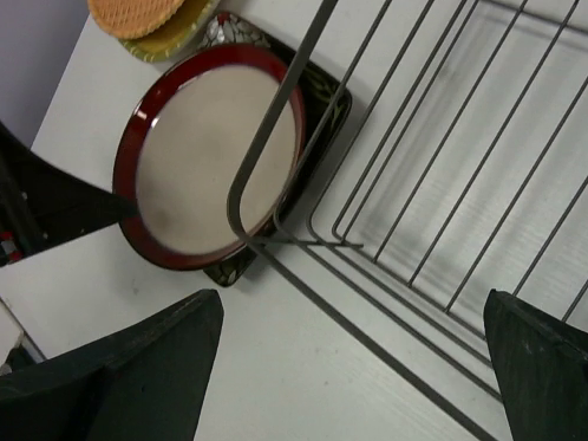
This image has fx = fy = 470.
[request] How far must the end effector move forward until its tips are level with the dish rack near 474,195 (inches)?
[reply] 5.8 in
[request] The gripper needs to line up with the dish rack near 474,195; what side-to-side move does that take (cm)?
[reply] 8.3 cm right
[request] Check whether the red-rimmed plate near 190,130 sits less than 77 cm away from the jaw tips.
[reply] Yes
